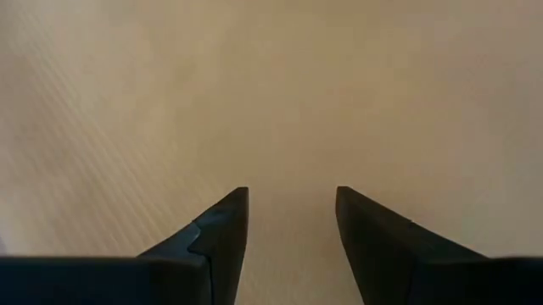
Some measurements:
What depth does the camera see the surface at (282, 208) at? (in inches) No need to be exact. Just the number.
5
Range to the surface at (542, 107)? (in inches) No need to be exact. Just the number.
5
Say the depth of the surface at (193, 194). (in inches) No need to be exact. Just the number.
6
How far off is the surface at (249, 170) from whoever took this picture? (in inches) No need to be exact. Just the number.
6
